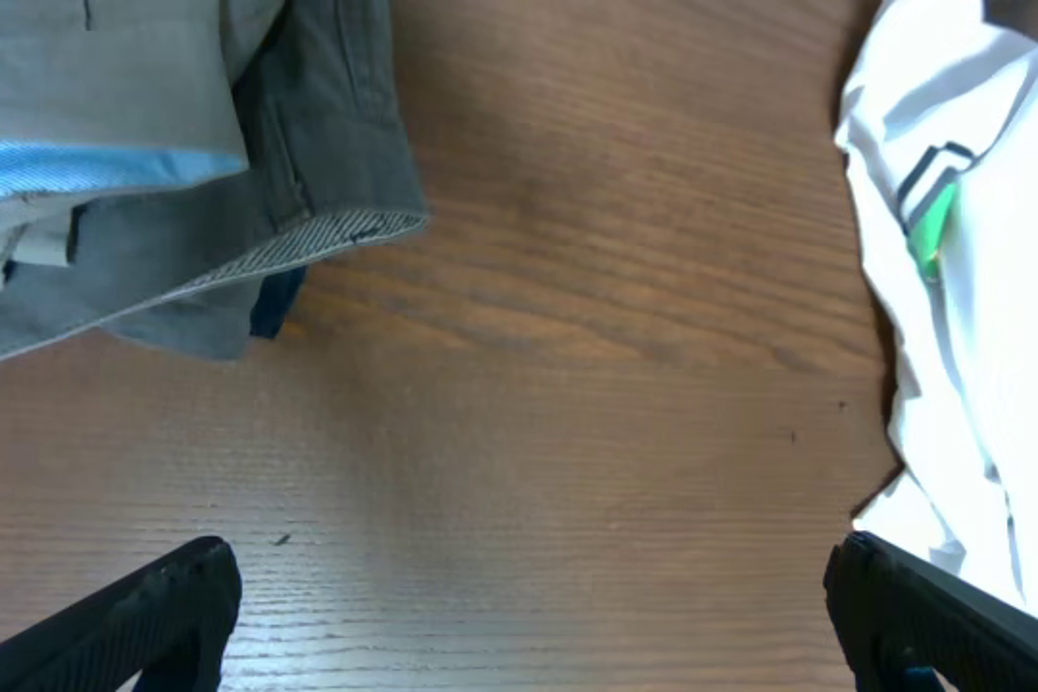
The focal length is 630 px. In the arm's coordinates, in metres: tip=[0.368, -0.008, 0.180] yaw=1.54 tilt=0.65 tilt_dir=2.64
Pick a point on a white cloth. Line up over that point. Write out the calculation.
White cloth: pixel (1012, 506)
Where the gripper would land: (387, 466)
Error right in the picture ≈ 0.351 m
Error up in the picture ≈ -0.026 m
Picture right, in the arm's axes = (cos(yaw), sin(yaw)) = (cos(1.54), sin(1.54)) = (0.031, 1.000)
Picture up, in the arm's axes = (-sin(yaw), cos(yaw)) = (-1.000, 0.031)
Move = error right * picture right + error up * picture up = 0.351 * (0.031, 1.000) + (-0.026) * (-1.000, 0.031) = (0.037, 0.350) m
New position = tip + move = (0.368, -0.008) + (0.037, 0.350) = (0.405, 0.342) m
Length of the move = sqrt(0.037^2 + 0.350^2) = 0.352 m
Lined up before the move (within 0.02 m)? 0.352 >= 0.02, so no
